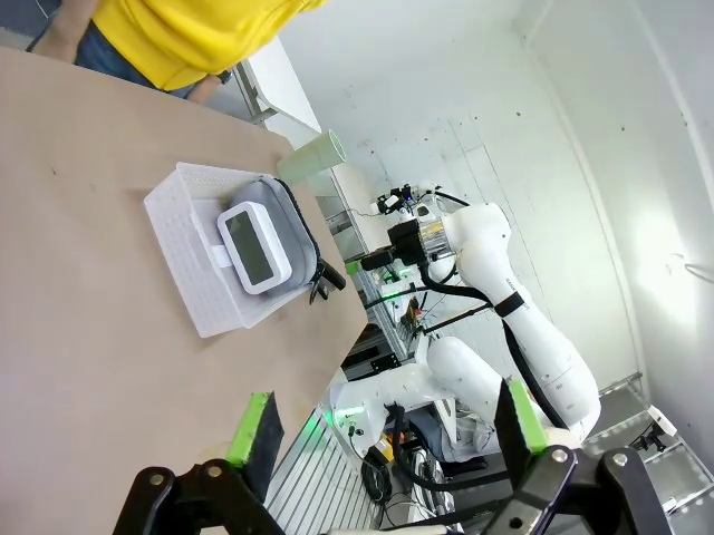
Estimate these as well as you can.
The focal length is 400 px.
* **the spot at (471, 40) z distance from camera:** 3.07 m
* **measured depth of the spot at (329, 49):** 2.76 m
* **straight-line distance the spot at (440, 120) to the spot at (625, 55):** 1.73 m
* **the spot at (425, 149)-the spot at (625, 55) closer to camera:** the spot at (625, 55)
